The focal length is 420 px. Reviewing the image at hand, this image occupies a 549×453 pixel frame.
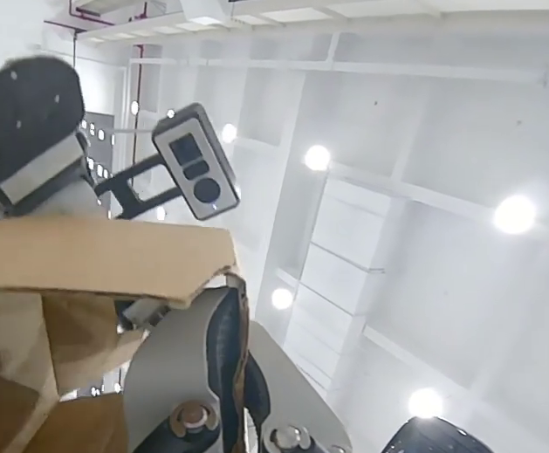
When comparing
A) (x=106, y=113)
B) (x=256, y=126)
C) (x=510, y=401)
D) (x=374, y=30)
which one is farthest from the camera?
(x=106, y=113)

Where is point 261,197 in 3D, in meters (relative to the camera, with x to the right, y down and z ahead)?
(-0.310, -0.644, 10.167)

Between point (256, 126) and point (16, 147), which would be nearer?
point (16, 147)

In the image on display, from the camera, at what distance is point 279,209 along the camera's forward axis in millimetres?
9654

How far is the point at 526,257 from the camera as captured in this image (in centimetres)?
716.0

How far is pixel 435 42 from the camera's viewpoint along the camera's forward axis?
812.8 cm

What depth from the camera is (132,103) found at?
13.51 m

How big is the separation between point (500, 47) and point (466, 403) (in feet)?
19.36

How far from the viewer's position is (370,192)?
29.910 ft

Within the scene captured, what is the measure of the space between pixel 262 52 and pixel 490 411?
8932 millimetres

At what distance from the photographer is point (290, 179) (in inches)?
382.60

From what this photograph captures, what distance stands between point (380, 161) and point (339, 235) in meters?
1.68

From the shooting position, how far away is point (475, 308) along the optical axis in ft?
24.90

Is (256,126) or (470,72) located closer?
(470,72)

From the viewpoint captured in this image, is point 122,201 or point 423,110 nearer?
point 122,201

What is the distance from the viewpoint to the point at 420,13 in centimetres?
741.4

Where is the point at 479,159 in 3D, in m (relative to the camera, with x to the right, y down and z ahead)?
(3.514, -1.118, 7.822)

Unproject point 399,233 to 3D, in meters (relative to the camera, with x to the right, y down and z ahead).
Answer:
(2.514, 0.161, 8.821)

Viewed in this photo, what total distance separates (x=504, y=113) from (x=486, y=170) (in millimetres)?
911

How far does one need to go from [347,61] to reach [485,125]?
10.286 feet

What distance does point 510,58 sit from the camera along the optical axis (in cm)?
730.9

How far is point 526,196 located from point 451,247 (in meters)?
1.43

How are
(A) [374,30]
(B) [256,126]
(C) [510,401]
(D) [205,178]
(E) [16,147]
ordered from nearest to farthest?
(E) [16,147] < (D) [205,178] < (C) [510,401] < (A) [374,30] < (B) [256,126]
